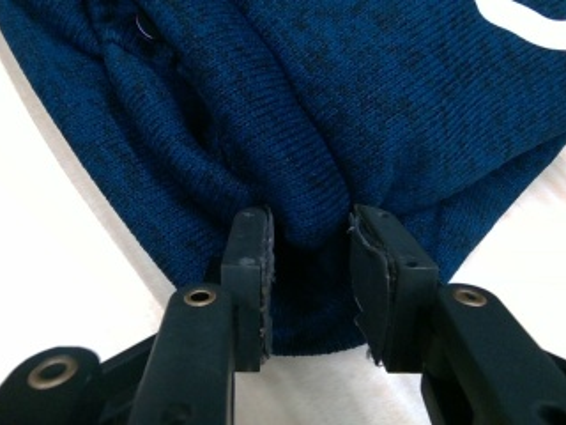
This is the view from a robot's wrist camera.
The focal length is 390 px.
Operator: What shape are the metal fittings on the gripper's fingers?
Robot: Round, like rings
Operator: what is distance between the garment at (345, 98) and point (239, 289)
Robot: About 2.5 in
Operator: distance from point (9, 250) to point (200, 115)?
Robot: About 2.7 in
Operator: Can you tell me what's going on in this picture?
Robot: A black two-fingered gripper is positioned around a bunched fold of dark blue knitted fabric lying on a whitish surface.
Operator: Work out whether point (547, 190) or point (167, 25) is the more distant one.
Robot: Point (547, 190)
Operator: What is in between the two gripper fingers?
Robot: A fold of blue fabric
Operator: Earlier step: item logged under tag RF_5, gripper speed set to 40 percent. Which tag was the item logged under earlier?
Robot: RF_5
